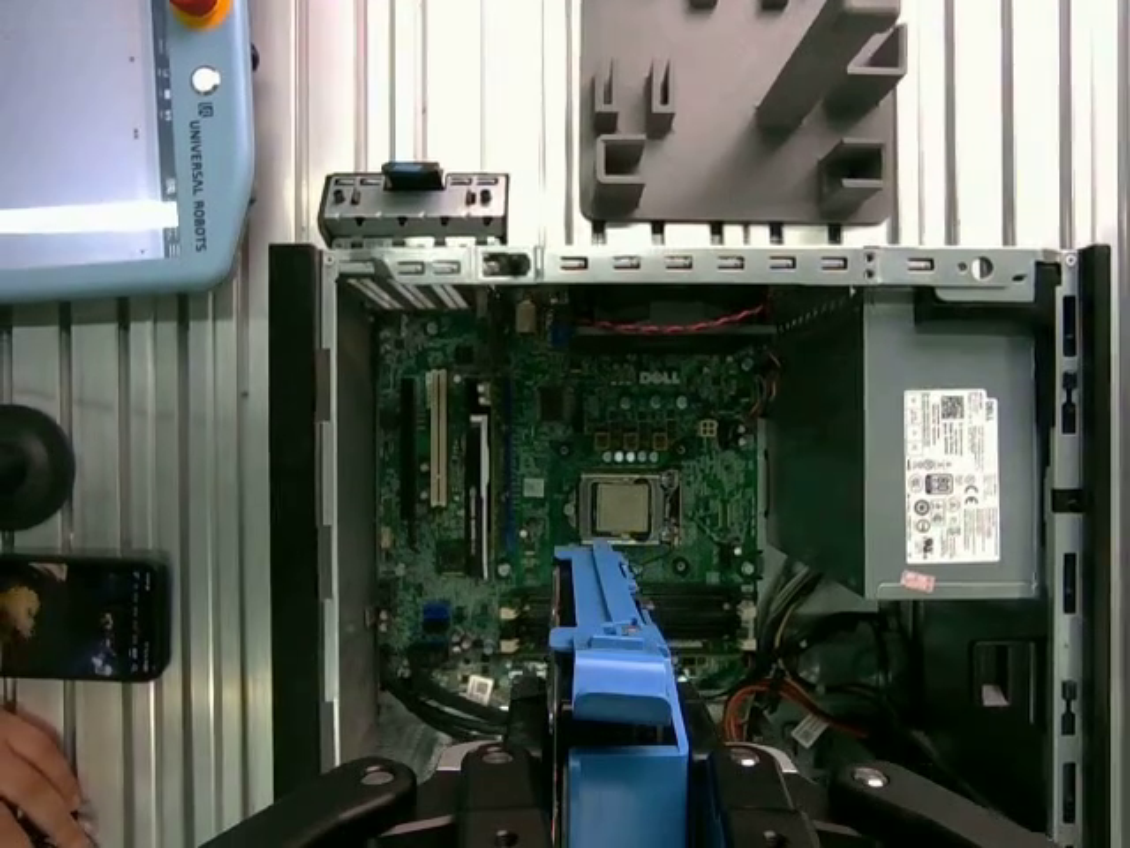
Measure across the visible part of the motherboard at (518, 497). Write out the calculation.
Physical size ≈ 24.3 cm
Edges: (379, 499), (757, 496)
Size in the image = √((757 - 379)² + (499 - 496)²) = 378 px
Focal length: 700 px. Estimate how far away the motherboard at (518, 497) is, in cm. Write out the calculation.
Depth = focal length · physical size / size in the image = 700 · 24.3 / 378 = 45.0 cm
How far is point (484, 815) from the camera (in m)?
0.092
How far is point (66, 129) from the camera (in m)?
0.431
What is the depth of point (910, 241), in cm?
46.8
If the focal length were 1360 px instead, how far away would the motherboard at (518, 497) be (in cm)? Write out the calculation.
Depth = focal length · physical size / size in the image = 1360 · 24.3 / 378 = 87.4 cm
